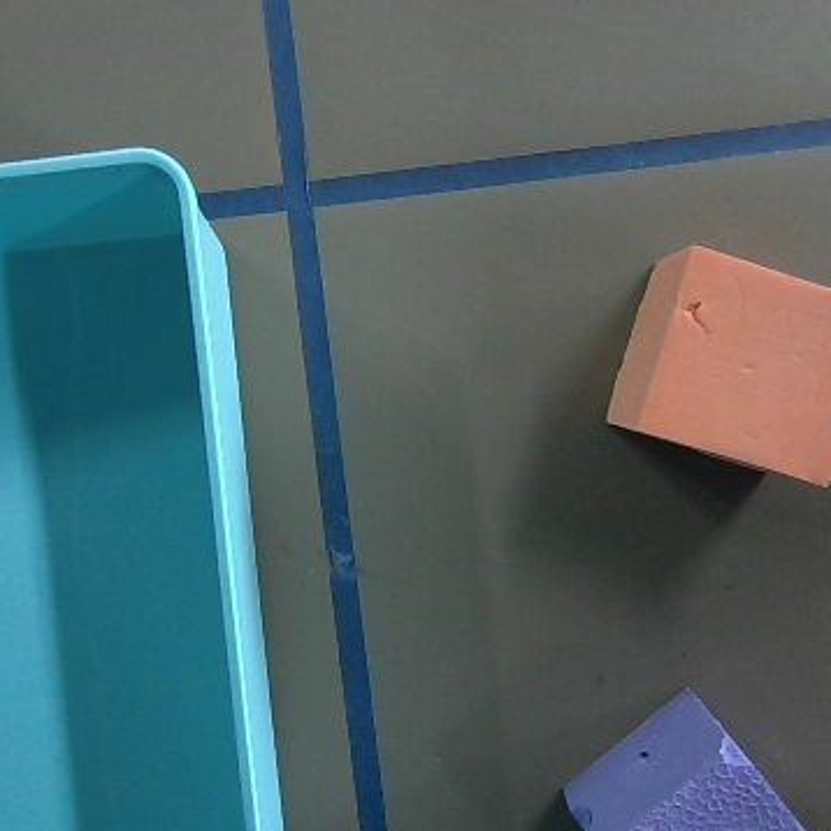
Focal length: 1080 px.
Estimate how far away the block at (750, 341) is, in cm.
33.6
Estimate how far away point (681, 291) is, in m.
0.338
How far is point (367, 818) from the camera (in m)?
0.392
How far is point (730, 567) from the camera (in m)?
0.393
